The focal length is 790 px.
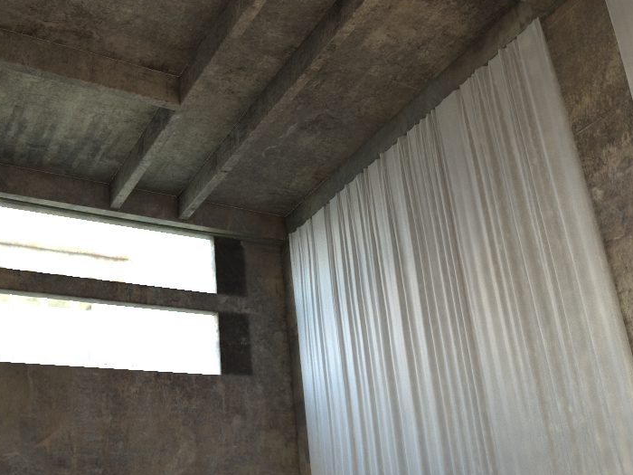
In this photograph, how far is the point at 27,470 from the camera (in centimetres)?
1345

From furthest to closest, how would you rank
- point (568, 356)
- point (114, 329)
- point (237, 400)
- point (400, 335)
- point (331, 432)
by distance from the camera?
point (114, 329) → point (237, 400) → point (331, 432) → point (400, 335) → point (568, 356)

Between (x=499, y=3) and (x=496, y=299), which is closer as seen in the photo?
(x=496, y=299)

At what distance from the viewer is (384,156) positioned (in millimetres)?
14779

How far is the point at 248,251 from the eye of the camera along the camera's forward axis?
1771 centimetres

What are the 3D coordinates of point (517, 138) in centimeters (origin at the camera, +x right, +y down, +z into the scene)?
(298, -145, 1178)

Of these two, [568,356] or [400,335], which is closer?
[568,356]

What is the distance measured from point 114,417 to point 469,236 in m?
7.31

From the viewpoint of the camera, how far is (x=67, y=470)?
1377 cm

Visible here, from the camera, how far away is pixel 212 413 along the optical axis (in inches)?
614

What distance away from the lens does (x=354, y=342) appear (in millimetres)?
14743

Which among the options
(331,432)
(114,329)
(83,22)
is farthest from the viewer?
(114,329)

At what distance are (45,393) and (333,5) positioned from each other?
8246 mm

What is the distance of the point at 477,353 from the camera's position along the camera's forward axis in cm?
1184

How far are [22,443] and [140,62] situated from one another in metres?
6.69

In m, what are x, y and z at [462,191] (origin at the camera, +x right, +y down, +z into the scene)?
(2.34, -0.73, 12.70)

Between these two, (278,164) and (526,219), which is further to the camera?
(278,164)

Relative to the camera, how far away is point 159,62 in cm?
1309

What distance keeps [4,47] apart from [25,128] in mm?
2580

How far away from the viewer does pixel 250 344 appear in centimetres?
1673

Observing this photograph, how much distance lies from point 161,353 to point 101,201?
90.3 ft

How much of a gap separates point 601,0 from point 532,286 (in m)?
4.02

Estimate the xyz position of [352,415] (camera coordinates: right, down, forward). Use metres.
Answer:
(0.66, 3.29, 14.44)
